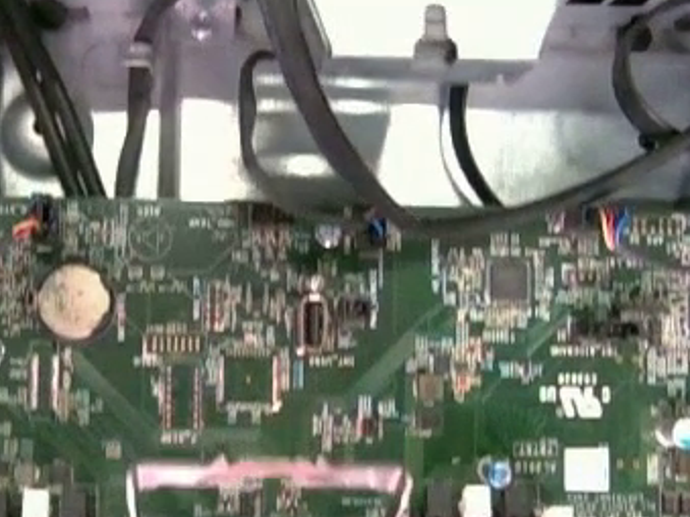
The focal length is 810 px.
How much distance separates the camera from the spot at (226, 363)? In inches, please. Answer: Approximately 8.8 in.
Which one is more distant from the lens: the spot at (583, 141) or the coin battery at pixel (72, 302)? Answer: The spot at (583, 141).
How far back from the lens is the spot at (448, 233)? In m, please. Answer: Approximately 0.228 m.
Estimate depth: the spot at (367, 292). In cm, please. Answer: Approximately 23.5 cm.
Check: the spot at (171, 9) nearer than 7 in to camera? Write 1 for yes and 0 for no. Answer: 0
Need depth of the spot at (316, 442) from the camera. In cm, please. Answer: Approximately 22.5 cm.
